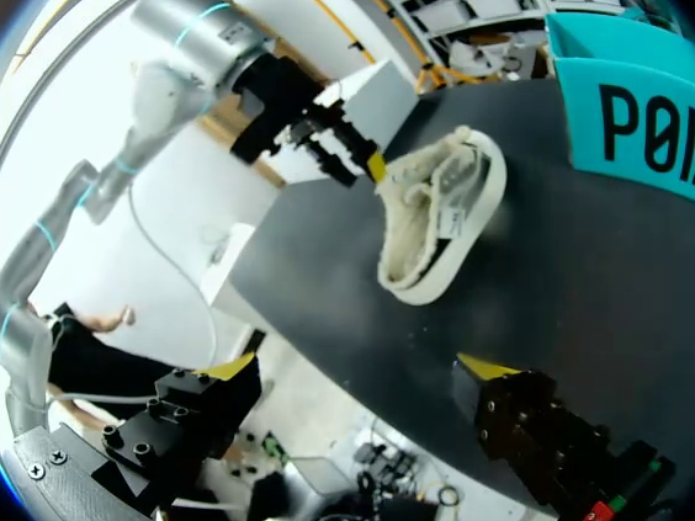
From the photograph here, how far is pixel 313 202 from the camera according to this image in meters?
0.606

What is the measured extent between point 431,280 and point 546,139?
29.0cm

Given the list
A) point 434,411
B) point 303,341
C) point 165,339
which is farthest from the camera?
point 165,339

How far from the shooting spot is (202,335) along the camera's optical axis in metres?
1.526

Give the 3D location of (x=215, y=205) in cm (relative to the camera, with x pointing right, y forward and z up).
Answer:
(-80.2, 141.5, 33.9)

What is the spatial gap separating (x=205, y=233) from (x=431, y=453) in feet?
5.221

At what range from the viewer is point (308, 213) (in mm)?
595

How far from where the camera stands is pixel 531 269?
0.221m

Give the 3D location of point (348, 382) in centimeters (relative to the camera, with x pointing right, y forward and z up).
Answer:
(0.0, 29.6, -14.9)

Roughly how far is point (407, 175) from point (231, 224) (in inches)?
56.96

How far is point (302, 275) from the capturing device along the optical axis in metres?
0.479

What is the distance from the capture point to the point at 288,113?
0.734ft

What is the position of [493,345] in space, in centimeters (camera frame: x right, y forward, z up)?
(13.9, 21.2, -8.1)

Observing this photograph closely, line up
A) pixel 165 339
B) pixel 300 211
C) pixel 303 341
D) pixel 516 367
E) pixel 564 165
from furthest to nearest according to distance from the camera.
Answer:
pixel 165 339 > pixel 300 211 > pixel 303 341 > pixel 564 165 > pixel 516 367

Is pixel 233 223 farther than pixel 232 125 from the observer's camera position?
Yes

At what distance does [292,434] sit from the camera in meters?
1.207

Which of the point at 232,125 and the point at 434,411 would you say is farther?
the point at 232,125

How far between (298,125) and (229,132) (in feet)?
4.226

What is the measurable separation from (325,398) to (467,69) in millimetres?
2875

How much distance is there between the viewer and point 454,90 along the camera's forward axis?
0.502 metres

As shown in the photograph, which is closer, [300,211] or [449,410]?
[449,410]

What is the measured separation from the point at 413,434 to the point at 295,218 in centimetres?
53.5

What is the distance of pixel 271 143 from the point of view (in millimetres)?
232
